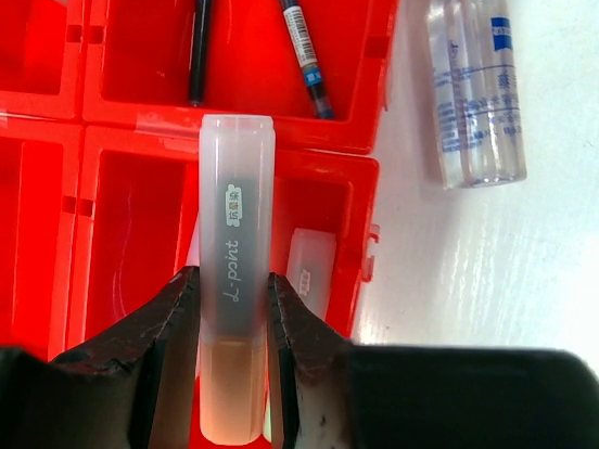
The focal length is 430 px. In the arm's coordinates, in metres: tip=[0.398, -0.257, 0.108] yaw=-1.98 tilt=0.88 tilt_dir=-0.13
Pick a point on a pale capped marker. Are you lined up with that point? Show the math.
Pale capped marker: at (308, 270)
Where the gripper would land if lowered vertically: (234, 283)
Gap right in the image ≈ 0.012 m
Gap up in the image ≈ -0.005 m (measured parallel to the ground, though from here the point appears above the landing spot)
Image right, in the arm's axes = (cos(yaw), sin(yaw)) = (cos(-1.98), sin(-1.98)) = (-0.398, -0.917)
Image up, in the arm's axes = (-sin(yaw), cos(yaw)) = (0.917, -0.398)
Move = gap right * image right + gap up * image up = 0.012 * (-0.398, -0.917) + (-0.005) * (0.917, -0.398) = (-0.009, -0.009) m
Goal = tip + move = (0.398, -0.257) + (-0.009, -0.009) = (0.389, -0.266) m
Length of the move = sqrt((-0.009)^2 + (-0.009)^2) = 0.013 m
Lined up (within 0.02 m)? 0.013 < 0.02, so yes
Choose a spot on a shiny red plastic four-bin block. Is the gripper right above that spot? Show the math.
Shiny red plastic four-bin block: at (51, 189)
Where the gripper would land if lowered vertically: (234, 283)
Gap right in the image ≈ -0.161 m
Gap up in the image ≈ 0.040 m
Image right, in the arm's axes = (cos(yaw), sin(yaw)) = (cos(-1.98), sin(-1.98)) = (-0.398, -0.917)
Image up, in the arm's axes = (-sin(yaw), cos(yaw)) = (0.917, -0.398)
Move = gap right * image right + gap up * image up = -0.161 * (-0.398, -0.917) + 0.040 * (0.917, -0.398) = (0.101, 0.132) m
Goal = tip + move = (0.398, -0.257) + (0.101, 0.132) = (0.499, -0.125) m
Length of the move = sqrt(0.101^2 + 0.132^2) = 0.166 m
Lined up (within 0.02 m)? 0.166 >= 0.02, so no
